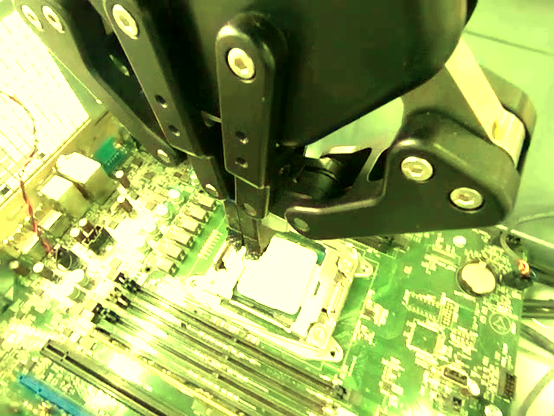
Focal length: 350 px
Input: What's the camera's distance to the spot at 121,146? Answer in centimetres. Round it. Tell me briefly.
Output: 27 cm.
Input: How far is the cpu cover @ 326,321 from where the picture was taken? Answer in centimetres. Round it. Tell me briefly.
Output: About 20 cm from the camera.
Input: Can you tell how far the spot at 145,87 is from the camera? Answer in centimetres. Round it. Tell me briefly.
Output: Its depth is about 8 cm.
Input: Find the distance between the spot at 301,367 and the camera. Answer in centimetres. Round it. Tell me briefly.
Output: Roughly 19 cm from the viewpoint.
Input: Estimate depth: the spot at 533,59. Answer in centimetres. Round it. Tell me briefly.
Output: 19 cm.
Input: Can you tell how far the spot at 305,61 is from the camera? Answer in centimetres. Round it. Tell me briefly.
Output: That's 6 cm.
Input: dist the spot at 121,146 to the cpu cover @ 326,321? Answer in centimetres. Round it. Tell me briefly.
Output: 20 cm
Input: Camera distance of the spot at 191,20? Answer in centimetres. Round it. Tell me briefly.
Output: It's 7 cm away.
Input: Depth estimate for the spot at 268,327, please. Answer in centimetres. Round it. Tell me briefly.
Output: Its depth is about 20 cm.
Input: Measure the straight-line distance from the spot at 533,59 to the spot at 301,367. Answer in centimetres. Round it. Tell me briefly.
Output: Around 21 cm, point to point.
